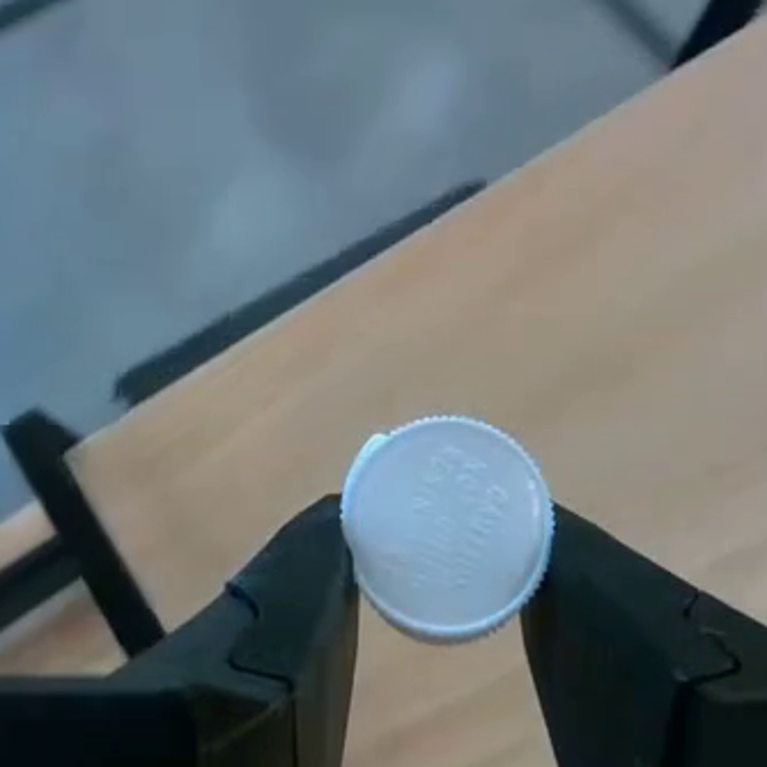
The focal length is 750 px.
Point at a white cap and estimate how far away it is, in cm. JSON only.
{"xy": [446, 497], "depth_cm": 9.4}
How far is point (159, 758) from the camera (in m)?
0.035
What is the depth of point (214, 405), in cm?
22.7
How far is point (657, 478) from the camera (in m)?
0.220
